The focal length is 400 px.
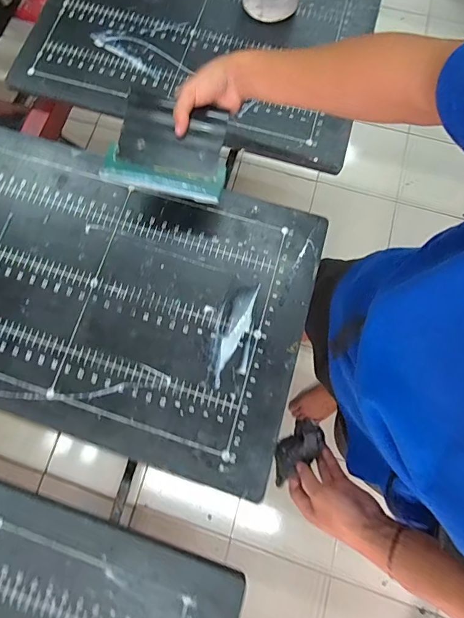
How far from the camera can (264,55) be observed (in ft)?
1.433

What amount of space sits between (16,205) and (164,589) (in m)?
0.554

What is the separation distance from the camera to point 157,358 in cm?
57.9

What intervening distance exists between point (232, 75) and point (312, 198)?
1124 mm

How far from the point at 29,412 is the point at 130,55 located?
59.8 cm

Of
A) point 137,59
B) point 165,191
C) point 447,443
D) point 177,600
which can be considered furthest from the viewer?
point 137,59

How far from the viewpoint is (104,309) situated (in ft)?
1.892

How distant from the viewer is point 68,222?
0.589 meters

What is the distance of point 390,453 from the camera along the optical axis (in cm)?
42.2

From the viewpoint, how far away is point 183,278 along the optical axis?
0.587 meters

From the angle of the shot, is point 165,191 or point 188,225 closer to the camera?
point 165,191

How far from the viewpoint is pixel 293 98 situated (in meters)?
0.449

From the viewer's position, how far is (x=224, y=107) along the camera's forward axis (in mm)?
500

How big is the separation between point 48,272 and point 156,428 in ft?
0.890

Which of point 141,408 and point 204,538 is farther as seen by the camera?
point 204,538

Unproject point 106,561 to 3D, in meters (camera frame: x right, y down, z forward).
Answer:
(-0.158, 0.295, 0.557)

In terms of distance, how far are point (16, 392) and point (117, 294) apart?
0.610ft

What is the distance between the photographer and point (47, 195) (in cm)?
59.2

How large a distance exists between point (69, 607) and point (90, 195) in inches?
20.87

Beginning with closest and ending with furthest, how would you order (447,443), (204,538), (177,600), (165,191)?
(447,443) → (165,191) → (177,600) → (204,538)

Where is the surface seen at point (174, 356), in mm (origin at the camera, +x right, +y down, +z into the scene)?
(-85, 55, 580)

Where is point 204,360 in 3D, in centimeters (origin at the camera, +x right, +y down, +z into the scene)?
(-4.2, 6.0, 57.9)

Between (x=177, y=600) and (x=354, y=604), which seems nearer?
(x=177, y=600)
